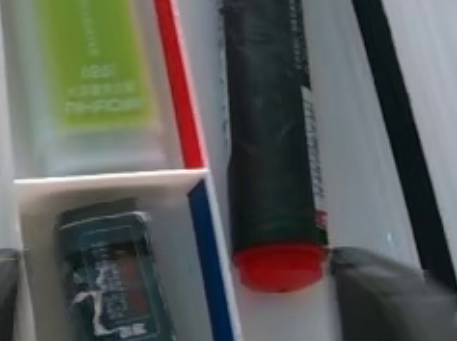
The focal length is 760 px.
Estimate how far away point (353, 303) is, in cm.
12.2
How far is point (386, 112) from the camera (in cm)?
16.8
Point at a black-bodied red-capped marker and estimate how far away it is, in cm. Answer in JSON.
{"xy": [278, 239], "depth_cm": 14.4}
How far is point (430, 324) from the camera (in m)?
0.108
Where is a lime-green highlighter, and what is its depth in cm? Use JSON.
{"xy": [78, 66], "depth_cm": 14.8}
